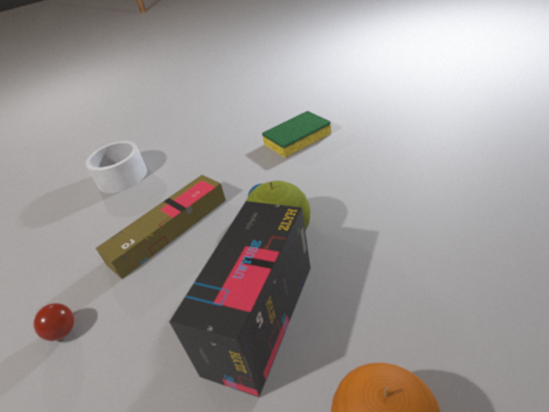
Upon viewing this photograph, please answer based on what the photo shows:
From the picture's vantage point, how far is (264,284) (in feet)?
1.126

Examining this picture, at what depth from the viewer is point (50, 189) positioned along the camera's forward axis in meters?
0.718

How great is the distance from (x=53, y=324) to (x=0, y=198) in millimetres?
429

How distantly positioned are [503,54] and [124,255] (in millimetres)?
807

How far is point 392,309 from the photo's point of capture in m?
0.417

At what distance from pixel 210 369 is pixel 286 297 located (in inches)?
3.96

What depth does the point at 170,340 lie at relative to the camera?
1.394 feet

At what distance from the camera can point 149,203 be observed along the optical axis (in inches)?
24.84

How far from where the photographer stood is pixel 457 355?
37.0 cm

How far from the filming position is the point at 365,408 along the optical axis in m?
0.276

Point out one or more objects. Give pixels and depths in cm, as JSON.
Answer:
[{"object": "box", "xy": [245, 297], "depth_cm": 33.5}, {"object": "ball", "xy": [54, 322], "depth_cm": 42.3}, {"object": "sponge", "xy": [296, 133], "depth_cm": 67.6}]

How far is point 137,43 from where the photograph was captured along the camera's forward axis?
1.390m

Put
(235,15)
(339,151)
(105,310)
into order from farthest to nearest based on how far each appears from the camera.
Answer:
(235,15)
(339,151)
(105,310)

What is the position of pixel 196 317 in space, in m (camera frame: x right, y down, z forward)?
(-0.065, 0.093, 0.326)

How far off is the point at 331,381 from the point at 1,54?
196.1 centimetres

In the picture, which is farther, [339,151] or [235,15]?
[235,15]

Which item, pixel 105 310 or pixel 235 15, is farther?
pixel 235 15

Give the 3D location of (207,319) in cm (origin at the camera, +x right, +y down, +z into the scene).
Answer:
(-5.5, 9.3, 32.2)
